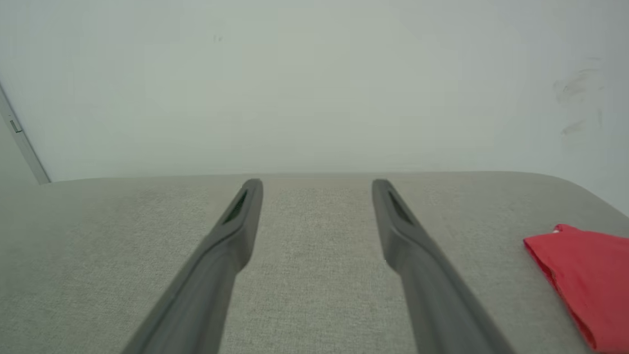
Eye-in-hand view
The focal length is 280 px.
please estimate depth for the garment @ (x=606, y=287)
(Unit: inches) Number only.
8.4
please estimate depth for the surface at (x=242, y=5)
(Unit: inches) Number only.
21.7
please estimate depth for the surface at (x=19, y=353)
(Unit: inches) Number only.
8.7
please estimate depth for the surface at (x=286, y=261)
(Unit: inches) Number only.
11.4
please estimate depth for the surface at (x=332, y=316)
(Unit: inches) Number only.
9.2
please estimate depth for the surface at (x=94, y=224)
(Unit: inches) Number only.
15.2
